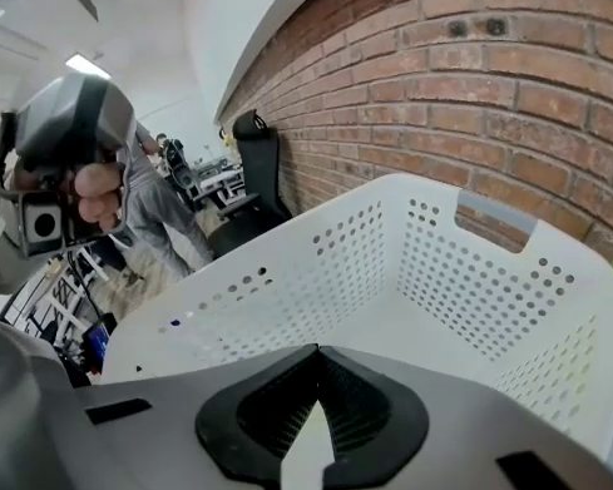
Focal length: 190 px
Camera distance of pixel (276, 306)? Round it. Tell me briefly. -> It's roughly 20 cm from the lens.
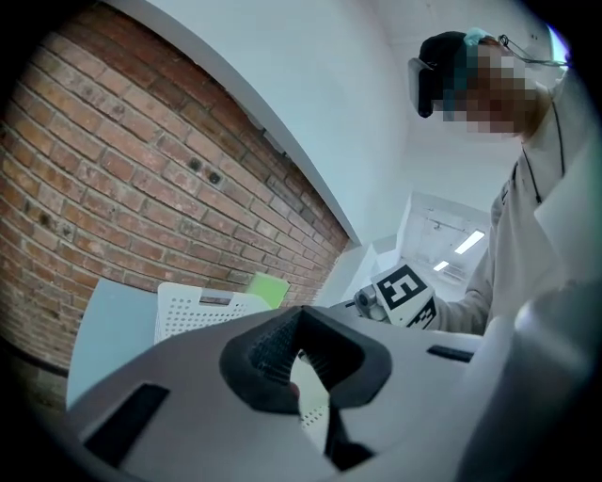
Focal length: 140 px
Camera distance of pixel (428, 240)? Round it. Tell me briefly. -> It's roughly 315 cm from the lens.
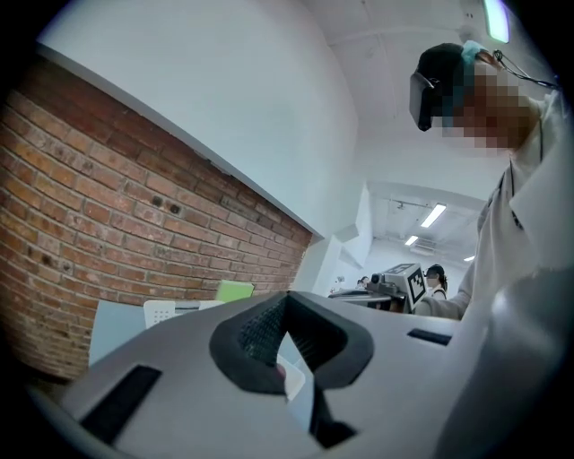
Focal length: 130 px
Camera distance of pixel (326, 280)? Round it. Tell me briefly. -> It's roughly 131 cm from the lens.
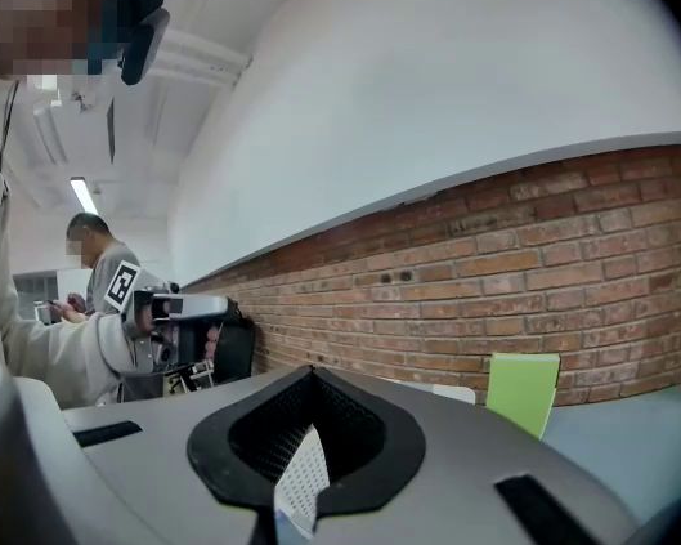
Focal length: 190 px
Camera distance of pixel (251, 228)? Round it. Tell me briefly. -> It's roughly 92 cm from the lens.
